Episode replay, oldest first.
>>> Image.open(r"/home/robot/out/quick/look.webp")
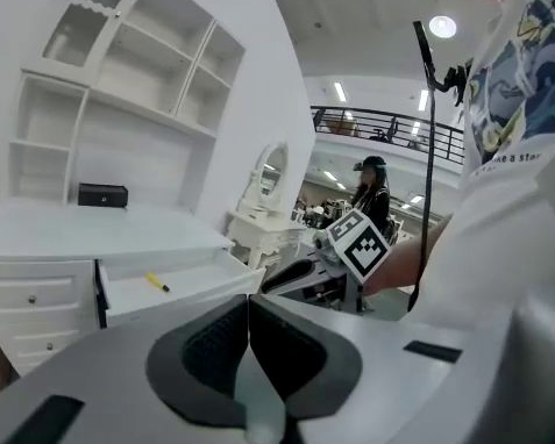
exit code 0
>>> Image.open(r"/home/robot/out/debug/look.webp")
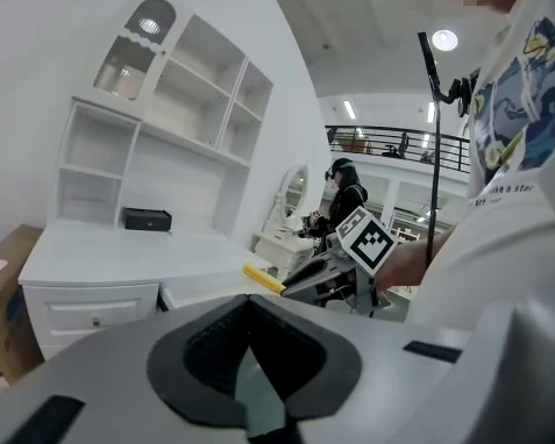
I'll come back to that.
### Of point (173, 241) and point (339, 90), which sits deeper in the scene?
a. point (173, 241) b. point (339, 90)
b

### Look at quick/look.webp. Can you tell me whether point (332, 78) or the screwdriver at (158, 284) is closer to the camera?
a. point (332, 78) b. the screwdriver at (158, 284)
b

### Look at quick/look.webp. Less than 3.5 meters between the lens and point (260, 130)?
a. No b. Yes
b

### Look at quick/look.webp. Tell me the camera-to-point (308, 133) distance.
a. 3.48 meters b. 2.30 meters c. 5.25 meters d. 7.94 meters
b

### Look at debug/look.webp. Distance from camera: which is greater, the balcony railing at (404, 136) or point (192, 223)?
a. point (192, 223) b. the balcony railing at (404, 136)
b

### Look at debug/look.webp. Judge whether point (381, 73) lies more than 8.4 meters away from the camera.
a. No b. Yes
a

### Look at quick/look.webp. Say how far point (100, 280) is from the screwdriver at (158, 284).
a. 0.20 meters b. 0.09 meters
a

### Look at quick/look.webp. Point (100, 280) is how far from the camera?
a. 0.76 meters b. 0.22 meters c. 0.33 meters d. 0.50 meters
c

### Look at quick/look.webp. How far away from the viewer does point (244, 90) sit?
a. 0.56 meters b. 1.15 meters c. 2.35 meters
b

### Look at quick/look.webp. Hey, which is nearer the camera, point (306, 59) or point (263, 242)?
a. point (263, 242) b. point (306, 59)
a

